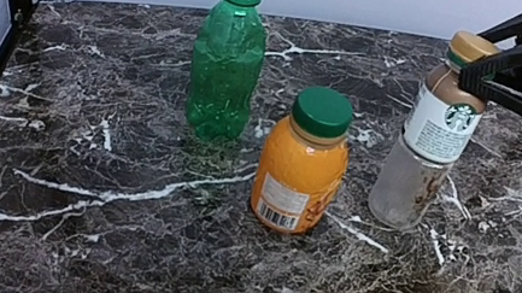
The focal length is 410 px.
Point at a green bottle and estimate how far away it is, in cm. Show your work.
Location: (229, 48)
Edge pixels: (194, 46), (262, 62)
Span in pixels = sqrt((262 - 194)^2 + (62 - 46)^2) = 70 px
True span: about 5.8 cm
Depth = focal length * true span / span in pixels = 410 * 5.8 / 70 = 34.0 cm
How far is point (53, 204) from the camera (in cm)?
28.1
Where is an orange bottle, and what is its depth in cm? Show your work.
Location: (304, 160)
Edge pixels: (264, 146), (344, 173)
Span in pixels = sqrt((344 - 264)^2 + (173 - 146)^2) = 84 px
True span: about 6.1 cm
Depth = focal length * true span / span in pixels = 410 * 6.1 / 84 = 29.8 cm
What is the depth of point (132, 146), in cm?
34.9
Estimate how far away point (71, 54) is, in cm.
41.6
